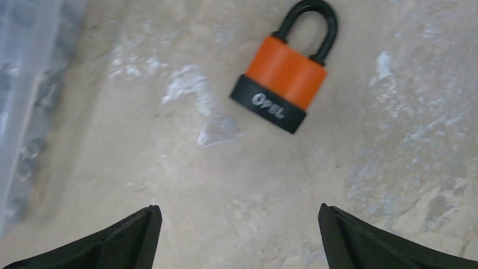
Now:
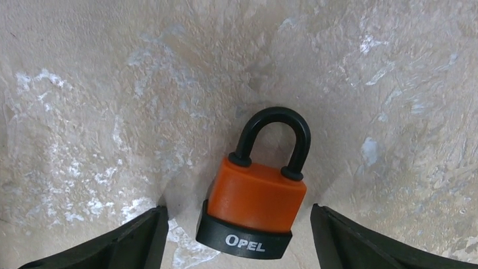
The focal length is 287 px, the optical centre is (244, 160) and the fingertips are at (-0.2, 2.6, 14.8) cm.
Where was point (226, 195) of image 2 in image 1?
[262, 60]
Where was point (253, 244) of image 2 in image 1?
[275, 107]
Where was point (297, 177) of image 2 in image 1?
[321, 61]
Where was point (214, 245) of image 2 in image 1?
[242, 101]
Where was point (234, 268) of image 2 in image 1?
[248, 157]
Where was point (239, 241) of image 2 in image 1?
[264, 101]
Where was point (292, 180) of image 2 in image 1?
[317, 63]
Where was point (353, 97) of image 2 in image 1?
[377, 10]
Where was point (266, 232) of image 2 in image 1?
[287, 101]
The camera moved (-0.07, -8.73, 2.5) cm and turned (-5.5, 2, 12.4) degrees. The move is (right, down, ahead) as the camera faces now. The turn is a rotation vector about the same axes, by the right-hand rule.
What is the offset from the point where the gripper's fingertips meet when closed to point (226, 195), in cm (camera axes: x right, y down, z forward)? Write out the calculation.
Same point in image 1: (262, 60)
Lens distortion: small
Corrected for the turn = (262, 60) rotated by (5.5, -2, -12.4) degrees = (227, 28)
Shift in y = 28 - 195 = -167 px
Pixels from centre = 28 - 160 = -132 px
Depth = (focal length · move down - pixels from centre · move ahead) / shift = (287 · (-8.73) - (-132) · 2.5) / (-167) = (-2505.51 - (-330)) / (-167) = -2175.51 / (-167) = 13.0 cm
Right of the camera = (x - centre x) · depth / focal length = (226 - 244) · 13.0 / 287 = -0.8 cm
Down from the camera = (y - centre y) · depth / focal length = (195 - 160) · 13.0 / 287 = 1.6 cm
From the fingertips = (right, down, depth) - fingertips = (-0.8, 1.6, 13.0) - (-0.2, 2.6, 14.8) = (-0.6, -1.0, -1.8) cm
Between the fingers? no
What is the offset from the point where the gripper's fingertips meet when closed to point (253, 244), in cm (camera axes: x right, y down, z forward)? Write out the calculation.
Same point in image 1: (275, 107)
Lens distortion: small
Corrected for the turn = (275, 107) rotated by (5.5, -2, -12.4) degrees = (250, 74)
Shift in y = 74 - 244 = -170 px
Pixels from centre = 74 - 160 = -86 px
Depth = (focal length · move down - pixels from centre · move ahead) / shift = (287 · (-8.73) - (-86) · 2.5) / (-170) = (-2505.51 - (-215)) / (-170) = -2290.51 / (-170) = 13.5 cm
Right of the camera = (x - centre x) · depth / focal length = (253 - 244) · 13.5 / 287 = 0.4 cm
Down from the camera = (y - centre y) · depth / focal length = (244 - 160) · 13.5 / 287 = 4.0 cm
From the fingertips = (right, down, depth) - fingertips = (0.4, 4.0, 13.5) - (-0.2, 2.6, 14.8) = (0.6, 1.4, -1.3) cm
Between the fingers? yes
